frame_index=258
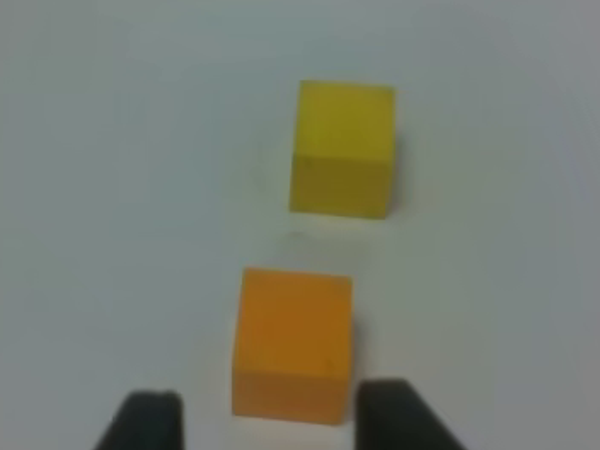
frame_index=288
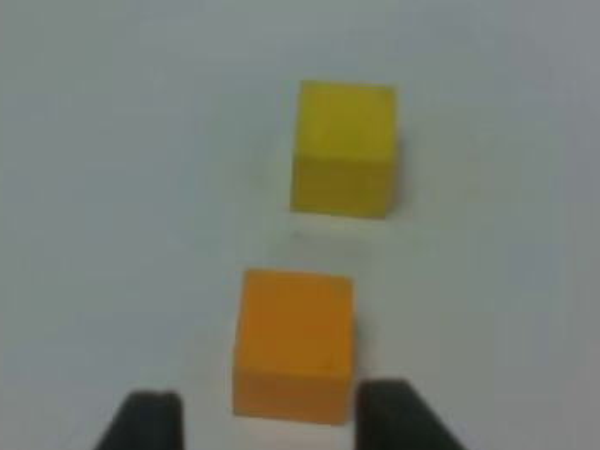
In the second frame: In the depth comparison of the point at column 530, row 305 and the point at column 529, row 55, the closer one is the point at column 530, row 305.
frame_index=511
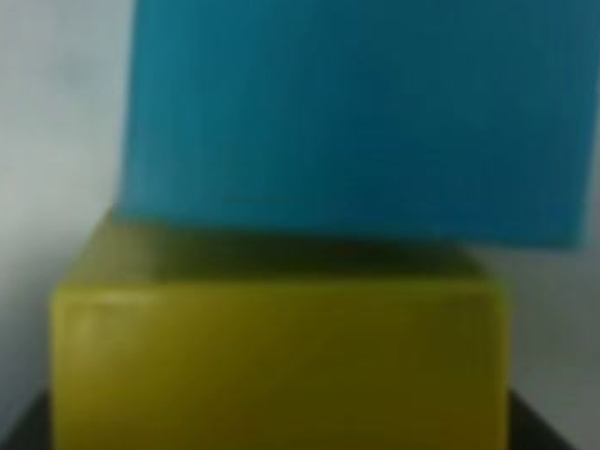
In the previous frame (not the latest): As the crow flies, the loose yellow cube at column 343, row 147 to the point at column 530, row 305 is 10 cm.
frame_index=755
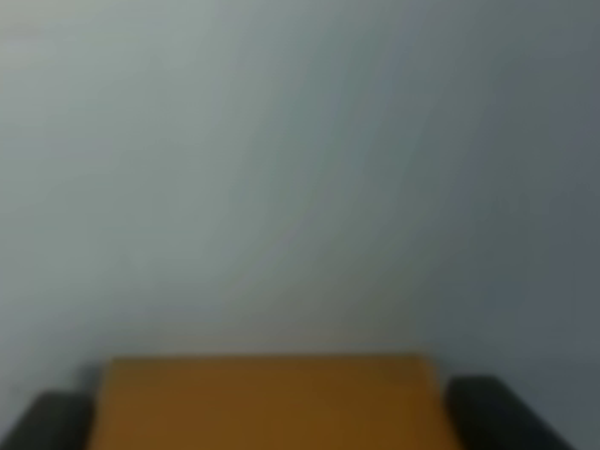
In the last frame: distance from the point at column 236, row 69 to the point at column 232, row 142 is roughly 1 cm
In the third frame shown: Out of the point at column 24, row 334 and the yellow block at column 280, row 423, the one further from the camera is the point at column 24, row 334.
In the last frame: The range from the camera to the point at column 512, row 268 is 13 cm.
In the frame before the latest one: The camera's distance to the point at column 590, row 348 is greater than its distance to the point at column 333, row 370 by 4 cm.
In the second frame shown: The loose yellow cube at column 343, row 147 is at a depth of 42 cm.
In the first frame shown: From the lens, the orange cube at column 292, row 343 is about 37 cm away.
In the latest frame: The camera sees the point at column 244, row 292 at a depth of 13 cm.
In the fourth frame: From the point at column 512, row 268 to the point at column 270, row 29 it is 4 cm.
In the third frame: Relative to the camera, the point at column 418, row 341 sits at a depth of 10 cm.
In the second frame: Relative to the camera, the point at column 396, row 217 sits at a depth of 45 cm.
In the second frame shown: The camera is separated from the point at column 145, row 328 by 41 cm.
